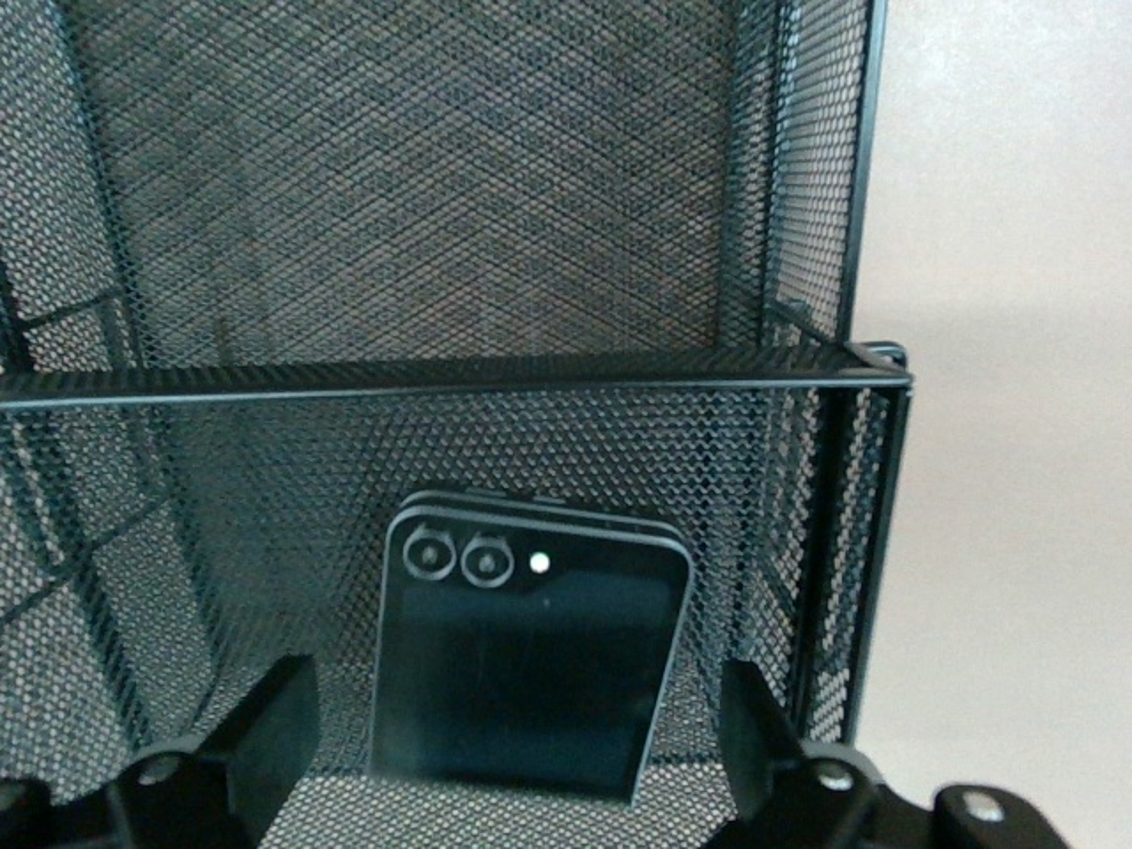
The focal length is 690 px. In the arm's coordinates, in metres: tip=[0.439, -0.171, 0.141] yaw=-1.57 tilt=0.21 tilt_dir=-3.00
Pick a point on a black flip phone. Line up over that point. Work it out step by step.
Black flip phone: at (526, 660)
Spot straight below the gripper: (526, 651)
Offset right in the picture ~ 0.000 m
Offset up in the picture ~ -0.003 m
Picture right, in the arm's axes = (cos(yaw), sin(yaw)) = (cos(-1.57), sin(-1.57)) = (0.001, -1.000)
Picture up, in the arm's axes = (-sin(yaw), cos(yaw)) = (1.000, 0.001)
Move = offset right * picture right + offset up * picture up = 0.000 * (0.001, -1.000) + (-0.003) * (1.000, 0.001) = (-0.003, 0.000) m
Target = tip + move = (0.439, -0.171) + (-0.003, 0.000) = (0.436, -0.171) m
Distance to move = sqrt((-0.003)**2 + 0.000**2) = 0.003 m
Already lined up (within 0.02 m)? 0.003 < 0.02, so yes
